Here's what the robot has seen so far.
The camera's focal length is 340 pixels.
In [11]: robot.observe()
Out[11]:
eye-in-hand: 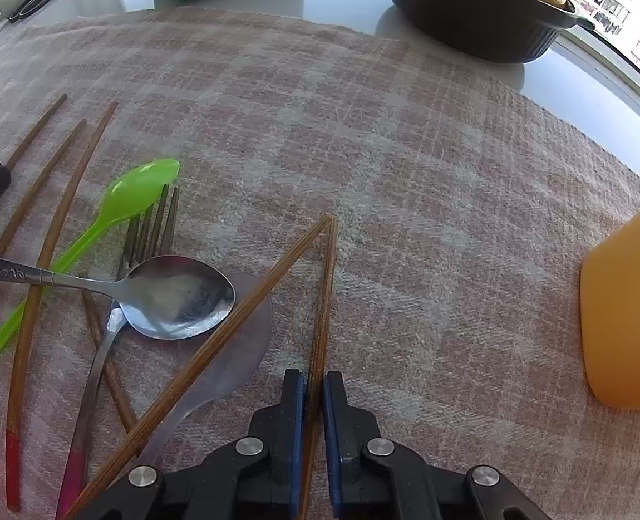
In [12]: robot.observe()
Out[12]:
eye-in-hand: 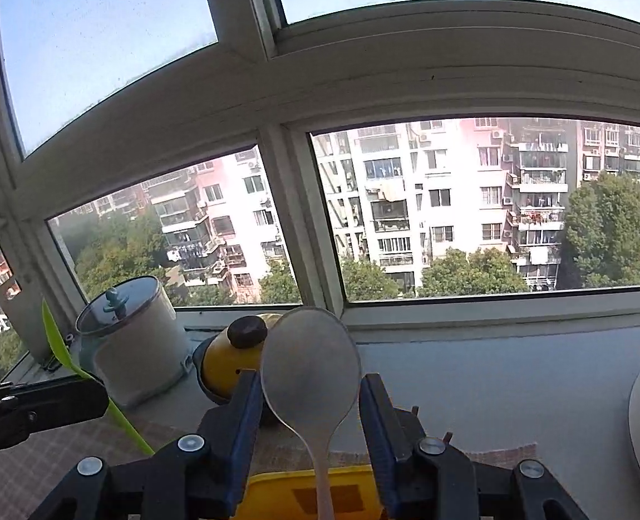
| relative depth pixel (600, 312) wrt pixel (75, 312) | -324 mm |
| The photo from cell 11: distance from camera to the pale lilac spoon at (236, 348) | 124 mm |
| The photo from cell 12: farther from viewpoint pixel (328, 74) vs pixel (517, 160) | pixel (517, 160) |
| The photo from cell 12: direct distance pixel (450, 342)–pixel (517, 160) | 281 mm |
